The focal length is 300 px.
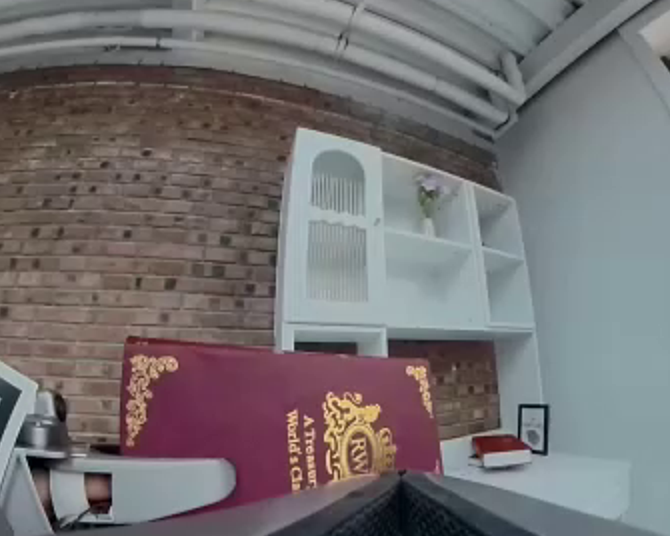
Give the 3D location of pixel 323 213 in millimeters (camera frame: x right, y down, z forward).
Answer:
(-38, -166, 929)

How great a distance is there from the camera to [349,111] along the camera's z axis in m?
1.59

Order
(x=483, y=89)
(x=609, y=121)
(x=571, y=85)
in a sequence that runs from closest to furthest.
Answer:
(x=609, y=121) < (x=571, y=85) < (x=483, y=89)

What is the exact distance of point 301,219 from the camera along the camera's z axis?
0.90 m

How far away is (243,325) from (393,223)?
2.312 feet

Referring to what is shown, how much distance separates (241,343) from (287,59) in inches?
51.54

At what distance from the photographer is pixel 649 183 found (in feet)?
2.79

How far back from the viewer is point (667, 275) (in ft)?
2.38

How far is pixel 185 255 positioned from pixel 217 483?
42.41 inches

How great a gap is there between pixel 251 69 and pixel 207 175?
0.68 meters

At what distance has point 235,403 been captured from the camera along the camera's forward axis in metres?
0.17

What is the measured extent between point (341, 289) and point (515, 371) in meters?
0.88

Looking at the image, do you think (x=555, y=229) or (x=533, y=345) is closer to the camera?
(x=533, y=345)

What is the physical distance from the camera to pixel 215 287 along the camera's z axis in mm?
1082

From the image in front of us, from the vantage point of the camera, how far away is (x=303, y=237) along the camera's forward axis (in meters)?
0.88

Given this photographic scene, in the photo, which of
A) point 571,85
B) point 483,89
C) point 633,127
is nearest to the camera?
point 633,127

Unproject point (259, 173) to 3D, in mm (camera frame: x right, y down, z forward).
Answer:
(-324, -402, 1295)

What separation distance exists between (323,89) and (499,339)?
1.57 metres

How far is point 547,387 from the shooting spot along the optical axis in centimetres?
97.3

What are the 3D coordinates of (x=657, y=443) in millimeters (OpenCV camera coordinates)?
(1096, 573, 556)

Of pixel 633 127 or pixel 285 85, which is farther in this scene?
pixel 285 85

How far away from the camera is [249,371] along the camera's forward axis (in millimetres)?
178

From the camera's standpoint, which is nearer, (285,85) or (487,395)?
(487,395)
